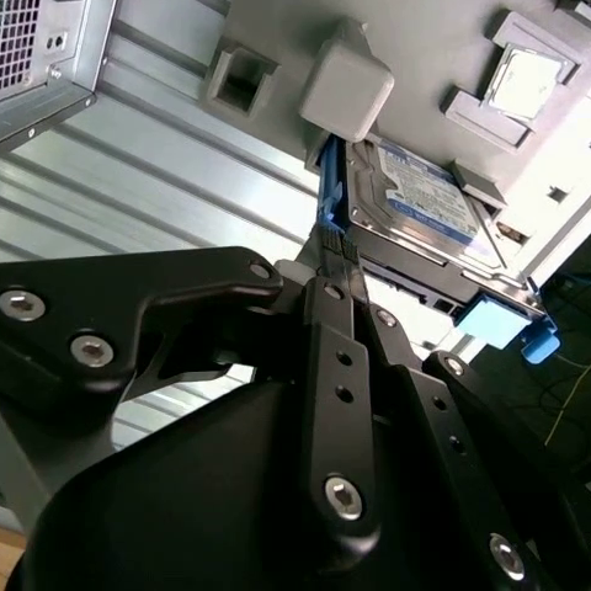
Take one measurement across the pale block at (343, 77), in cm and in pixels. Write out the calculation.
Actual span ≈ 3.0 cm
Opposite edges: (314, 61), (385, 100)
Span in the image = √((385 − 314)² + (100 − 61)²) = 81 px
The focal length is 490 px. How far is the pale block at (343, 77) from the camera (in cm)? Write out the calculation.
Distance from the camera = focal length × actual span / span in the image = 490 × 3.0 / 81 = 18.1 cm
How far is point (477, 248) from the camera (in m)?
0.235
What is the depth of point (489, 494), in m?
0.077
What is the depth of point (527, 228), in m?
0.362
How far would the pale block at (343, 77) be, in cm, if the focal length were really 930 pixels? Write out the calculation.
Distance from the camera = focal length × actual span / span in the image = 930 × 3.0 / 81 = 34.4 cm
